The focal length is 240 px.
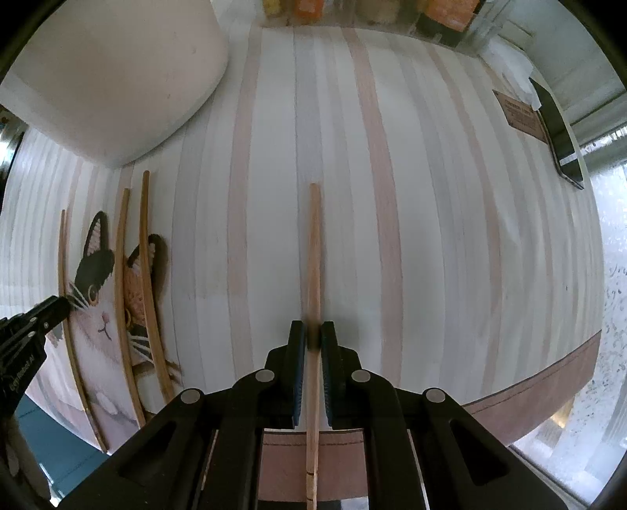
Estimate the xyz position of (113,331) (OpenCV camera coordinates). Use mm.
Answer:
(-128, 41, 112)

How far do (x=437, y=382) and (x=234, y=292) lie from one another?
0.132 m

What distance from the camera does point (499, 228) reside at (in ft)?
0.424

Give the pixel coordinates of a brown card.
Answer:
(523,118)

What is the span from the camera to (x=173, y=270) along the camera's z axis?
0.119m

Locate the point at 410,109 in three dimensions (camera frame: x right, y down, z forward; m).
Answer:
(0.067, -0.109, 0.130)

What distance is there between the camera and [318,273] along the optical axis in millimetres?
123

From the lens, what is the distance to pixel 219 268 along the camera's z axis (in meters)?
0.120

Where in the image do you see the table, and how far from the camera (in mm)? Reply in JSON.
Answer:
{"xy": [451, 196], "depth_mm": 128}

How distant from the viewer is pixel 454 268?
0.126m

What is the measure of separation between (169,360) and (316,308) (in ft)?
0.307

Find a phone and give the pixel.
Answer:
(557, 133)

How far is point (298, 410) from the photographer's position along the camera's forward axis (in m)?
0.067

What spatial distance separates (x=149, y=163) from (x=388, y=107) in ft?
0.536

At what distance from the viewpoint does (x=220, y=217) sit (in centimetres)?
12.2

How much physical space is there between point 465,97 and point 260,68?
0.539ft

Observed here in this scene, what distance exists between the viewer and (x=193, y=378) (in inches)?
4.62
